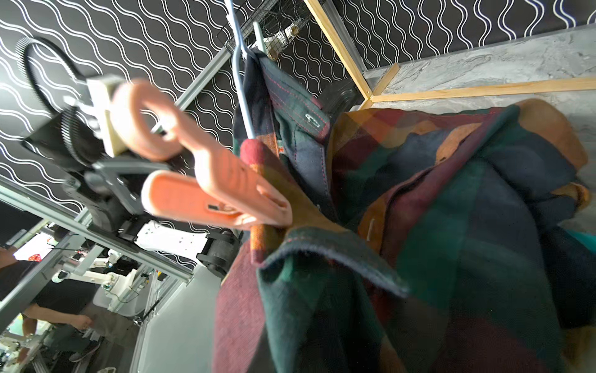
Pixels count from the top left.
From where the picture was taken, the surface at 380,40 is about 69.6cm away.
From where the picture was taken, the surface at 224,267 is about 48.6cm away.
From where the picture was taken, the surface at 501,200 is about 15.0cm away.
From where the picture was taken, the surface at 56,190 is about 59.0cm away.
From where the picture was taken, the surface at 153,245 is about 49.3cm away.
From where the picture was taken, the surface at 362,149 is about 28.3cm away.
